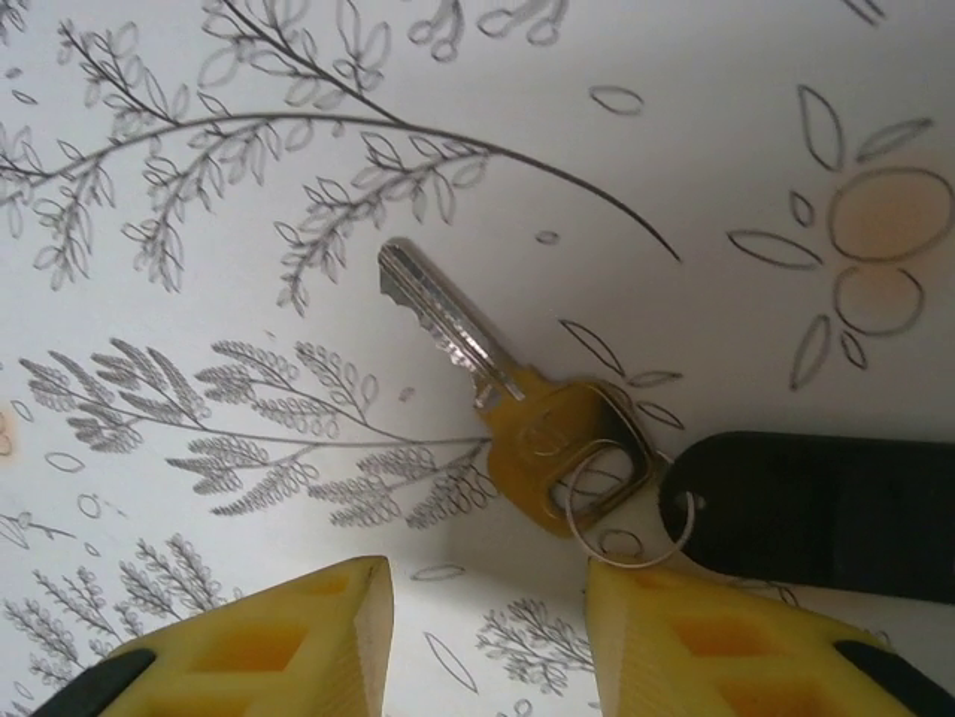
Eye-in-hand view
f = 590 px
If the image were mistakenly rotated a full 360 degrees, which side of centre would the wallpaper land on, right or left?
Right

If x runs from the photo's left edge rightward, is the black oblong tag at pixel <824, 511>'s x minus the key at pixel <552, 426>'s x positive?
Yes

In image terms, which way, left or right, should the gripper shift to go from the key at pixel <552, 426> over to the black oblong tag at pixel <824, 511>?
Right

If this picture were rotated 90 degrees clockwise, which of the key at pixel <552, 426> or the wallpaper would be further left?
The key

